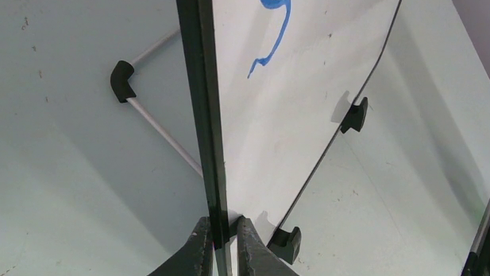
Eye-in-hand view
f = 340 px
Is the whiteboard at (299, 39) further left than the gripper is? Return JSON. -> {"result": false}
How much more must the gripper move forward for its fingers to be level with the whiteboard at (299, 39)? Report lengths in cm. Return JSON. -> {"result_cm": 4.1}
